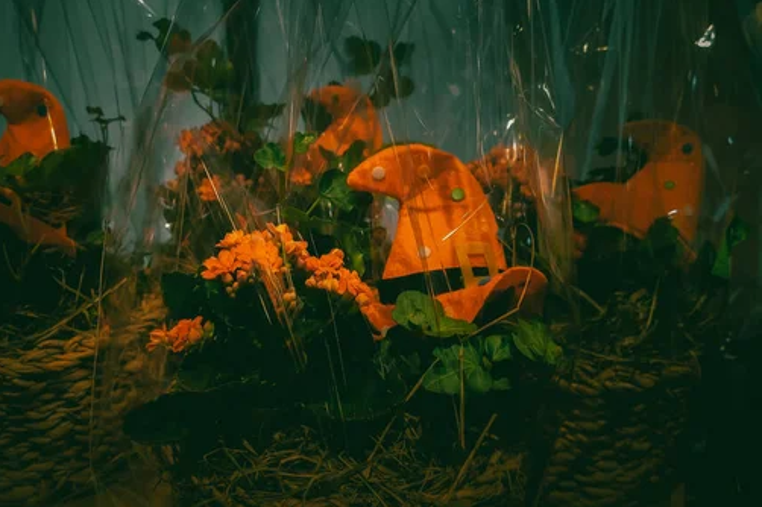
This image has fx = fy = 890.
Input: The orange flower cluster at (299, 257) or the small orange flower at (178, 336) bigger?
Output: The orange flower cluster
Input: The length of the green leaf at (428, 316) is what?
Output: 4.9 centimetres
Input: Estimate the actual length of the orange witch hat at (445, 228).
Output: 14.0 centimetres
